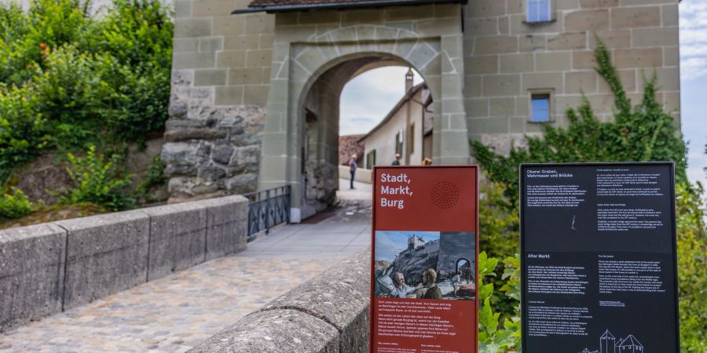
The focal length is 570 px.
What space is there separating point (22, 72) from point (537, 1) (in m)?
11.5

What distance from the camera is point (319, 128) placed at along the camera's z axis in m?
13.0

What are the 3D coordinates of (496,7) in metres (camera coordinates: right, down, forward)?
(2.86, -3.37, 11.44)

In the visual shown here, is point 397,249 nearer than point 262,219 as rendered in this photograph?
Yes

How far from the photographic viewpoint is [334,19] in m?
11.2

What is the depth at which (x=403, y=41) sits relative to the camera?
10906 millimetres

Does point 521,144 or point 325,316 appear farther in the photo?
point 521,144

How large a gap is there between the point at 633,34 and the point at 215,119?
843cm

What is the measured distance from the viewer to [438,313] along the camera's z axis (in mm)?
2168

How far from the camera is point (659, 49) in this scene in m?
10.7

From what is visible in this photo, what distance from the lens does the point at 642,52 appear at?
424 inches

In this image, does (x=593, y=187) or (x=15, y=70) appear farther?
(x=15, y=70)

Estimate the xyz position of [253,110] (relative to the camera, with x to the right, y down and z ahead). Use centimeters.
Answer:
(-209, -137, 1196)

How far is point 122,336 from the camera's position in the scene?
3.86 m

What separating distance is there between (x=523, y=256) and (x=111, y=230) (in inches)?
161

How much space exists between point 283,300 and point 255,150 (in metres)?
9.43

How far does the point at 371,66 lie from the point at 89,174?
22.7ft

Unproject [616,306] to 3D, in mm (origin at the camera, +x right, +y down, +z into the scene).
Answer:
(978, 484, 2137)

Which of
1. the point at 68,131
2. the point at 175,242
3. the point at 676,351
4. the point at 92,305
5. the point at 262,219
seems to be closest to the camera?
the point at 676,351

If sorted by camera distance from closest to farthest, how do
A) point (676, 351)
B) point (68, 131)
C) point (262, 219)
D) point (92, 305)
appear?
point (676, 351) → point (92, 305) → point (262, 219) → point (68, 131)

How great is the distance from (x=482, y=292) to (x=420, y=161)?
19.3m

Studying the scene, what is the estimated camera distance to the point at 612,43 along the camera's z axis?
10852 millimetres

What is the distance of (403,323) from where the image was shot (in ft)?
7.21
